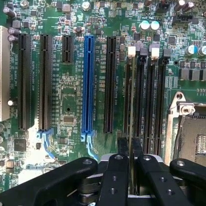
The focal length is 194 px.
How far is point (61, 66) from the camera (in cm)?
18.4
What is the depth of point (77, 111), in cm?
18.7
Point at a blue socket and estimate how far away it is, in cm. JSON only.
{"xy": [87, 85], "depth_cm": 18.0}
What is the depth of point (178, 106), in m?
0.185
